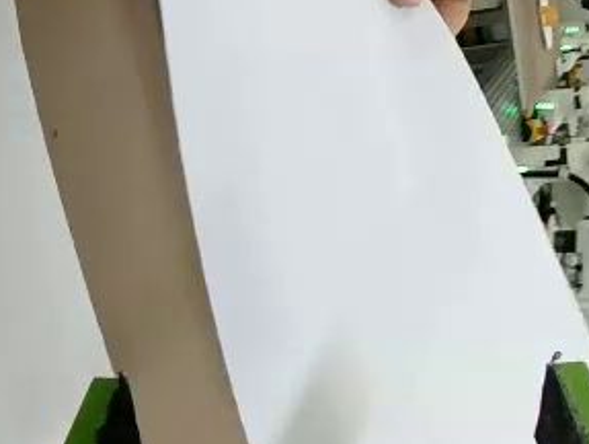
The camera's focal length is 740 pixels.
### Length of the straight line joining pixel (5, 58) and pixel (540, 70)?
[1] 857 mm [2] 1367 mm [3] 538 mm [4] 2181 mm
4

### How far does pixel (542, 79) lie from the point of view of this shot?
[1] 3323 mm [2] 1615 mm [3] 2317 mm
3

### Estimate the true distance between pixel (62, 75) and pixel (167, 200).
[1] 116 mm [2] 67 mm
1

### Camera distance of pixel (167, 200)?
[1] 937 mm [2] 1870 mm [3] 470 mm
3

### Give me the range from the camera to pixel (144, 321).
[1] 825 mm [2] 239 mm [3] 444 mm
3

